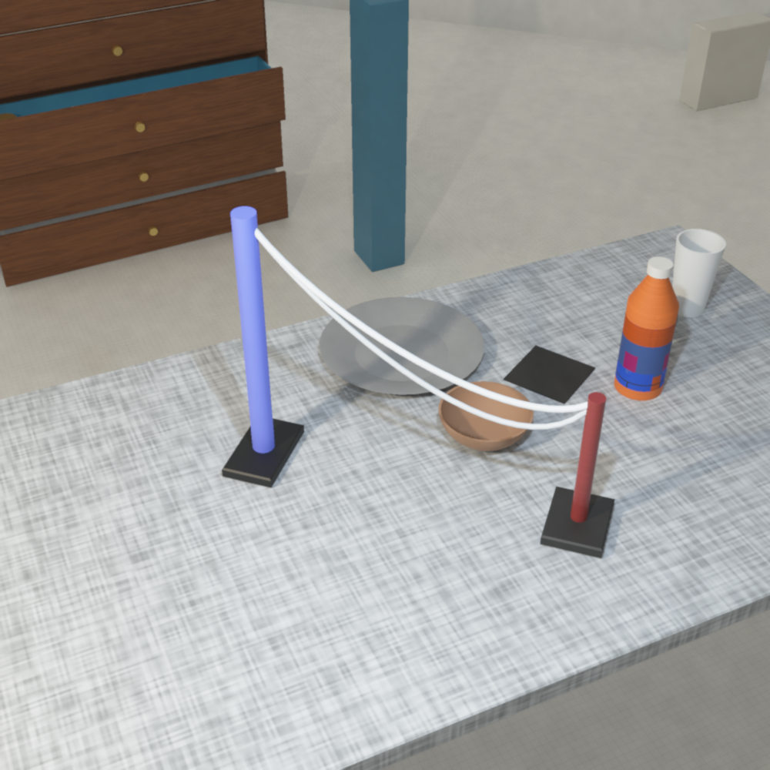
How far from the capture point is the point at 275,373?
4.899 feet

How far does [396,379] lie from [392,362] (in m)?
0.268

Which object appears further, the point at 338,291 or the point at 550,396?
the point at 338,291

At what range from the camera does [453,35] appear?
182.58 inches

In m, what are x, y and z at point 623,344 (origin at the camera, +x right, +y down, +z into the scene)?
(0.305, -0.052, 1.423)

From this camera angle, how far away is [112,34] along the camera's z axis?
296.7 centimetres

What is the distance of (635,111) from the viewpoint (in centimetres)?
406.4

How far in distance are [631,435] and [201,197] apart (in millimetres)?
2130

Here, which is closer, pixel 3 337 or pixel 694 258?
pixel 694 258

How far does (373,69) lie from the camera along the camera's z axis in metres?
2.825

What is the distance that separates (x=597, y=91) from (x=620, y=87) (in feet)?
0.319

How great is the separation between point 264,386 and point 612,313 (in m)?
0.578

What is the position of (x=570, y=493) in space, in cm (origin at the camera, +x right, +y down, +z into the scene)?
(21.5, 12.7, 129.0)

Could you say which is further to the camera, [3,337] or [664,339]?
[3,337]

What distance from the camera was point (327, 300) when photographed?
118.5cm

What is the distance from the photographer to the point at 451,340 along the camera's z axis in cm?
154.0

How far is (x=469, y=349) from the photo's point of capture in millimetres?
1513
